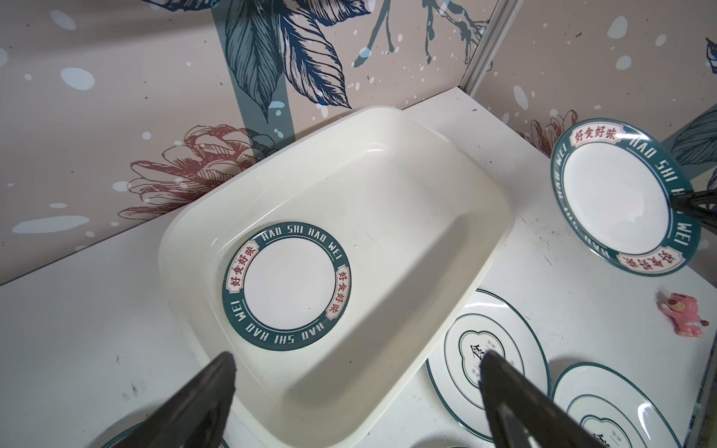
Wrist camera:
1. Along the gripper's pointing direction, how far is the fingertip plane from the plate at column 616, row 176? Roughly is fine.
About 23 cm.
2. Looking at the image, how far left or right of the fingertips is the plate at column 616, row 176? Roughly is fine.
Right: 32 cm.
